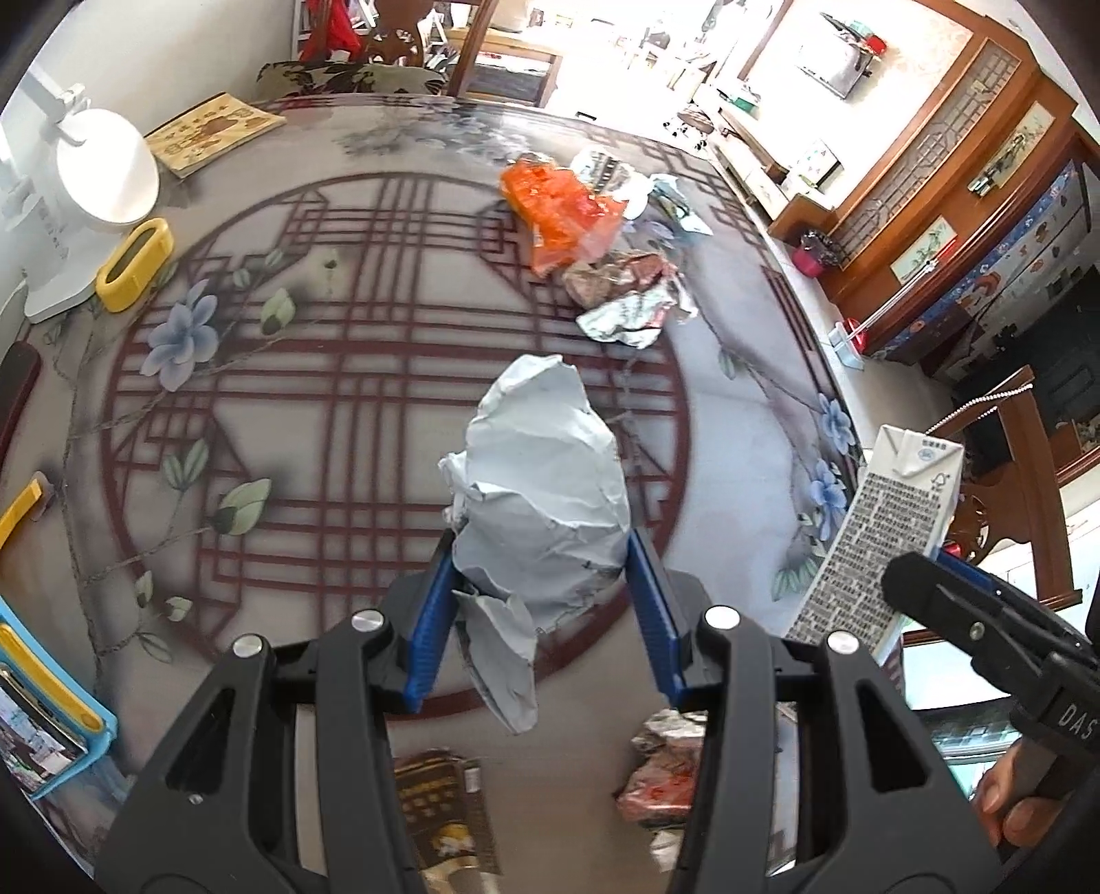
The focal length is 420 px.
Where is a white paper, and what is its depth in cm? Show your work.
Pixel: (540, 510)
Endpoints: (452, 552), (628, 530)
Span in the image = √((628 − 452)² + (552 − 530)²) = 177 px
Physical span ≈ 4.6 cm
Distance = focal length × physical span ÷ span in the image = 420 × 4.6 ÷ 177 = 10.9 cm
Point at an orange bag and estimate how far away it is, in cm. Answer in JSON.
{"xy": [575, 225], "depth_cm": 32.3}
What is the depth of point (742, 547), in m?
0.266
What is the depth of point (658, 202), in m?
0.436
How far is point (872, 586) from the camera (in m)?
0.101
